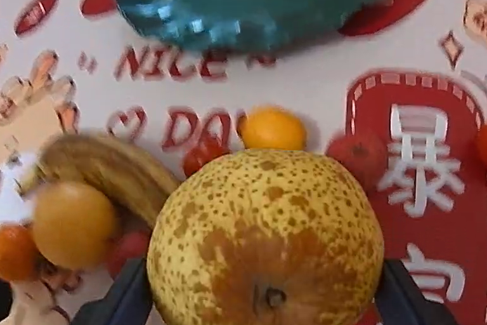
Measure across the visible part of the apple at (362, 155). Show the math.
Actual size ≈ 3.1 cm
Endpoints: (340, 134), (383, 174)
Apparent size = sqrt((383 - 340)^2 + (174 - 134)^2) = 59 px
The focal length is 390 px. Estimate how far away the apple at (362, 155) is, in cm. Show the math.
Distance from the camera = focal length * actual size / apparent size = 390 * 3.1 / 59 = 20.5 cm
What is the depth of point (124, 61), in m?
0.288
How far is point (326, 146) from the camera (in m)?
0.210
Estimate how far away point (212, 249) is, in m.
0.094
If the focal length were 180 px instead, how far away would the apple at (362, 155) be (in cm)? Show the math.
Distance from the camera = focal length * actual size / apparent size = 180 * 3.1 / 59 = 9.5 cm
